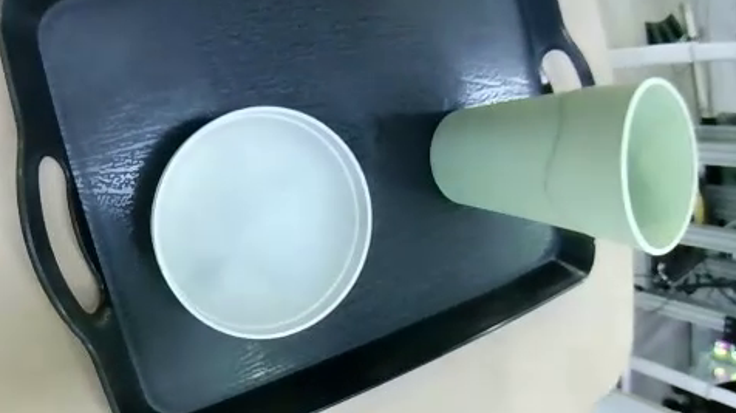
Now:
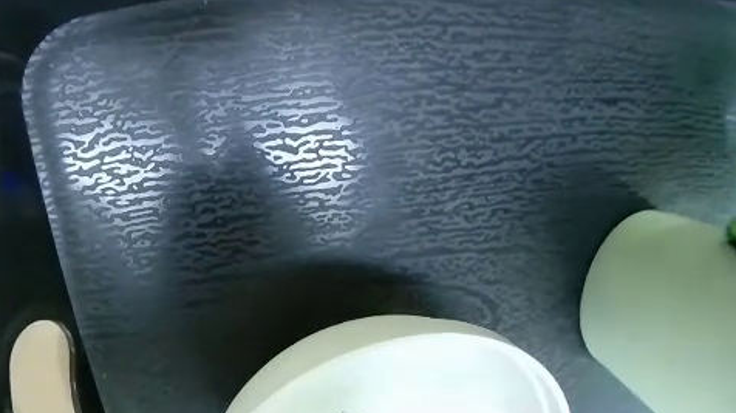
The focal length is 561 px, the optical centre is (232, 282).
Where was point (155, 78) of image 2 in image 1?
[107, 27]
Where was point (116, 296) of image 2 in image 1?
[92, 146]
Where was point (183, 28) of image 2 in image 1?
[120, 3]
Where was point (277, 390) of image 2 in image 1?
[190, 144]
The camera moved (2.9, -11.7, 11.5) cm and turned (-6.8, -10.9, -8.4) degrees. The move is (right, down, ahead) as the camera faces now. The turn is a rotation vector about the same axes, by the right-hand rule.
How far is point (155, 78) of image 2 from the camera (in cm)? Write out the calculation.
Same point in image 1: (107, 27)
Lens distortion: too large to triangulate
Depth by eye ~ 15.1 cm
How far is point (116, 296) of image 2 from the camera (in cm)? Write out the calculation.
Same point in image 1: (92, 146)
Lens distortion: small
Without the rotation = (92, 146) rotated by (6.8, 10.9, 8.4) degrees = (224, 66)
Disparity in y = 66 - 296 = -230 px
Pixels from centre = 66 - 282 = -216 px
Depth = (focal length * move down - pixels from centre * move ahead) / disparity = (561 * (-11.7) - (-216) * 11.5) / (-230) = (-6563.7 - (-2484)) / (-230) = -4079.7 / (-230) = 17.7 cm
